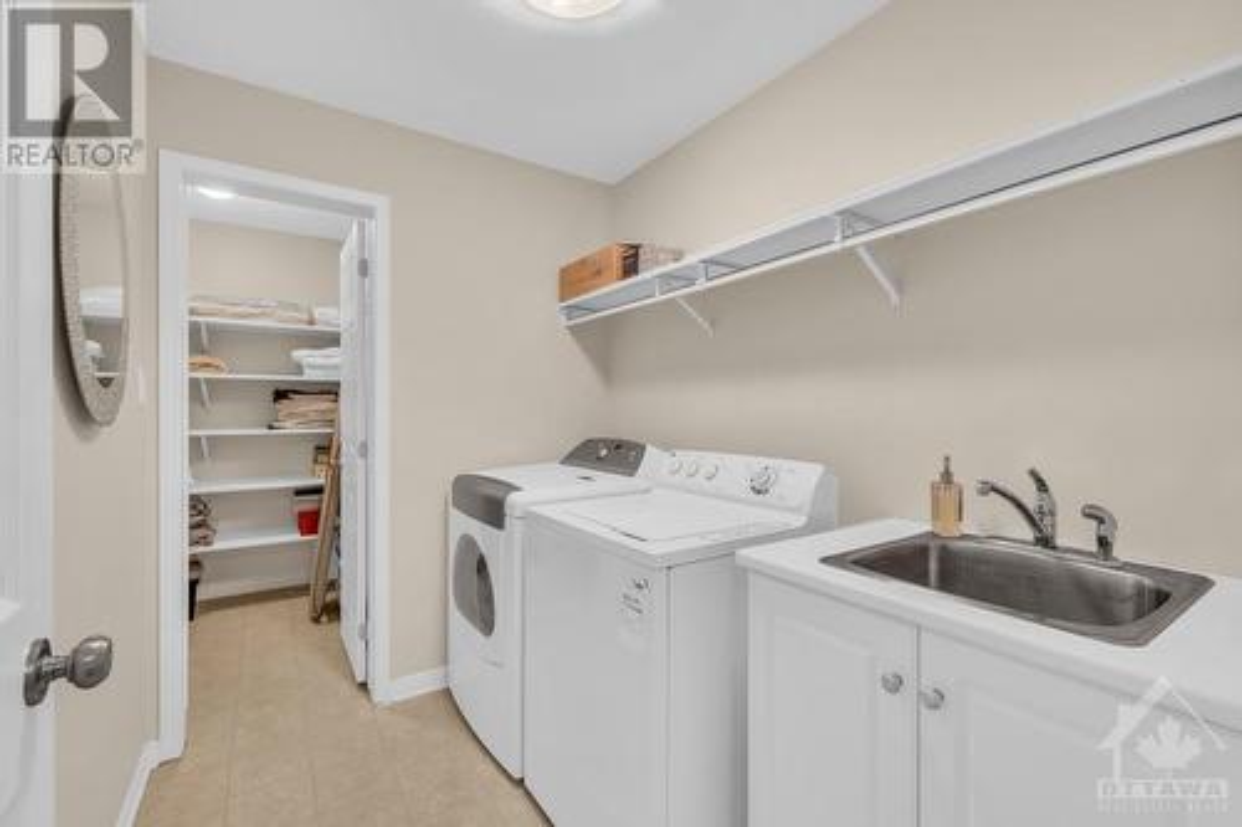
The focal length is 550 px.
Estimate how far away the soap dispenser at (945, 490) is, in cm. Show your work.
Endpoints: (946, 455), (947, 536)
Actual size ≈ 20.4 cm
Size in pixels = √((947 - 946)² + (536 - 455)²) = 81 px
Depth = focal length × actual size / size in pixels = 550 × 20.4 / 81 = 138.5 cm
